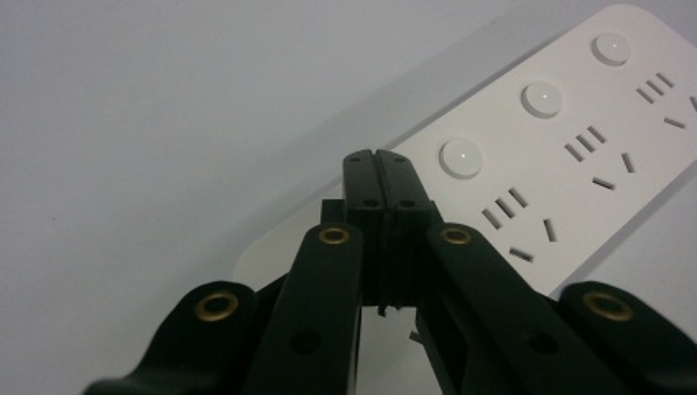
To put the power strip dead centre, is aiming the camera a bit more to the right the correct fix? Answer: yes
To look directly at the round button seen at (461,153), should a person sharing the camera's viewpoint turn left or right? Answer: right
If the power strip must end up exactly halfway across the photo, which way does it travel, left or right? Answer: left
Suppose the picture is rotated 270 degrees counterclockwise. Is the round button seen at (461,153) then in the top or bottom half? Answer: bottom
